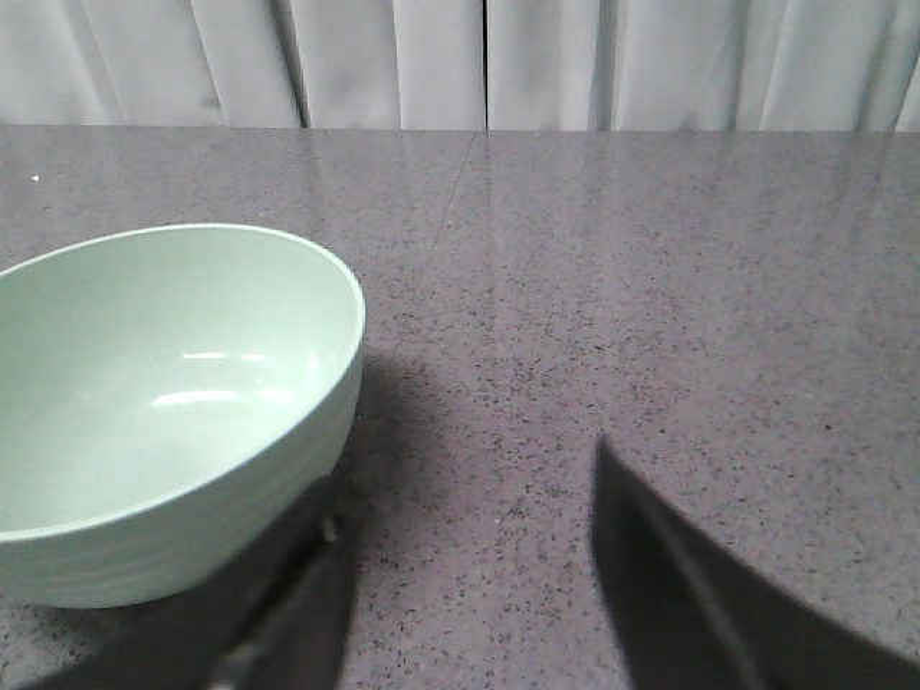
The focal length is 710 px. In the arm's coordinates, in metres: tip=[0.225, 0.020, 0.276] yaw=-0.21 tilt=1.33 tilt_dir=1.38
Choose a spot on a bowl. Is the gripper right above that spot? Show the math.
Bowl: at (180, 360)
Going straight down, the gripper lands: below the picture
Offset right in the picture ≈ -0.162 m
Offset up in the picture ≈ 0.226 m
Picture right, in the arm's axes = (cos(yaw), sin(yaw)) = (cos(-0.21), sin(-0.21)) = (0.978, -0.208)
Picture up, in the arm's axes = (-sin(yaw), cos(yaw)) = (0.208, 0.978)
Move = offset right * picture right + offset up * picture up = -0.162 * (0.978, -0.208) + 0.226 * (0.208, 0.978) = (-0.111, 0.255) m
New position = tip + move = (0.225, 0.020) + (-0.111, 0.255) = (0.114, 0.275) m
Distance to move = sqrt((-0.111)^2 + 0.255^2) = 0.278 m
Lined up (within 0.02 m)? 0.278 >= 0.02, so no
